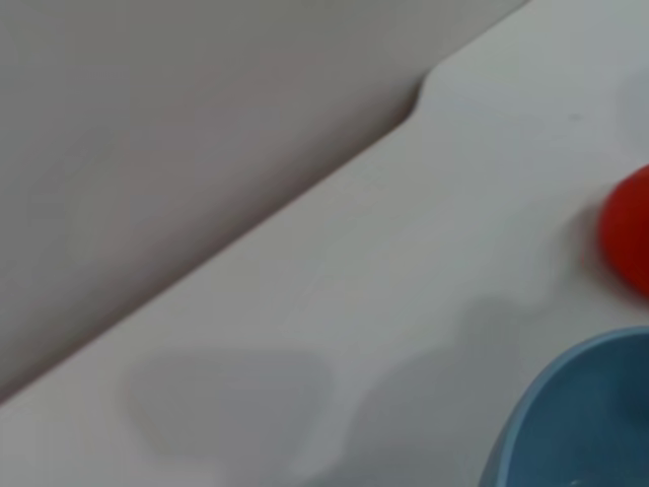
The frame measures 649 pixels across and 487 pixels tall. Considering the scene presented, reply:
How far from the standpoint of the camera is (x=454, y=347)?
1.114 feet

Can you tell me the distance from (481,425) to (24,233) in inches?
9.49

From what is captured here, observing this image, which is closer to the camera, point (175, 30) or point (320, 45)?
point (175, 30)

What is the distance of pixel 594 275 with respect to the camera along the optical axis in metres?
0.365

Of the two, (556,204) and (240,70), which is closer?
(240,70)

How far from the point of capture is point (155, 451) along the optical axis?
0.308 meters

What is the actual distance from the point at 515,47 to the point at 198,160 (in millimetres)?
277

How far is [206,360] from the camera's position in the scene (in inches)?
13.21

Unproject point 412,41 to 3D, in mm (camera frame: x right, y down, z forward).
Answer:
(64, -138, 419)

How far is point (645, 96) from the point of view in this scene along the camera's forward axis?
44.7 centimetres

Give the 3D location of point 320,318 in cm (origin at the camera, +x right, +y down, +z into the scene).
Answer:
(0.2, 4.1, 35.0)

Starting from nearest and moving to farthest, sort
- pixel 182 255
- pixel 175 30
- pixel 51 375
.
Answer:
pixel 175 30 → pixel 51 375 → pixel 182 255

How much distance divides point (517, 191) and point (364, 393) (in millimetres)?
171

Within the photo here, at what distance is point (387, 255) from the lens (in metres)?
0.373

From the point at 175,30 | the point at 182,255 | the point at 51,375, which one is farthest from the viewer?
the point at 182,255

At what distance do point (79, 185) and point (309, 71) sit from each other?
0.479 ft

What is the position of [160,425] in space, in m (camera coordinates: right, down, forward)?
(-0.080, 0.091, 0.316)

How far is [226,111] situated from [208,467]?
0.183m

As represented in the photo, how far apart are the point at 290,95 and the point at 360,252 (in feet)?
0.333

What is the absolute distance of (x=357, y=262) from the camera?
37.1 cm

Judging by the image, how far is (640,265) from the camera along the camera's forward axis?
0.337 m

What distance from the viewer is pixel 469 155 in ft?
1.370
